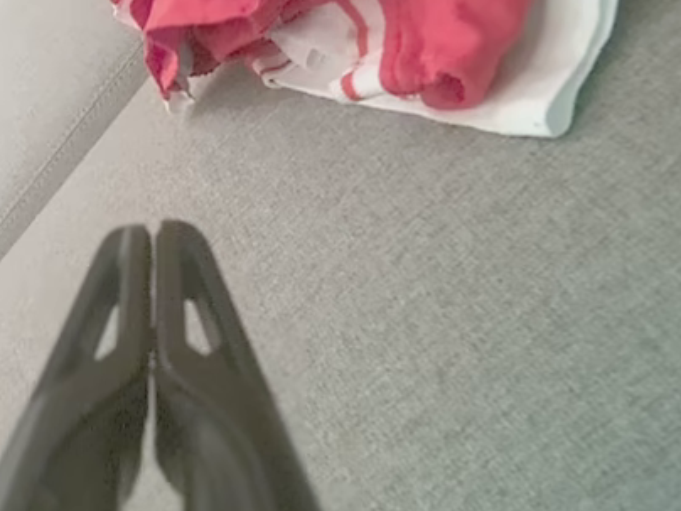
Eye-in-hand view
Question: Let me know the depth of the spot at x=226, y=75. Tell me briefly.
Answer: 33.8 centimeters or so.

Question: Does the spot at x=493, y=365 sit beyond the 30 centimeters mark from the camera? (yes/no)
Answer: no

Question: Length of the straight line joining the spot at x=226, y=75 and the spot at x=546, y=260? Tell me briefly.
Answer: Around 18.6 centimeters, point to point.

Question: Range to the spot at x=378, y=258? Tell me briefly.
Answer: Maybe 22.4 centimeters.

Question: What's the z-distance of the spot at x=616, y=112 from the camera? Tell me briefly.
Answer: Roughly 19.8 centimeters from the viewpoint.

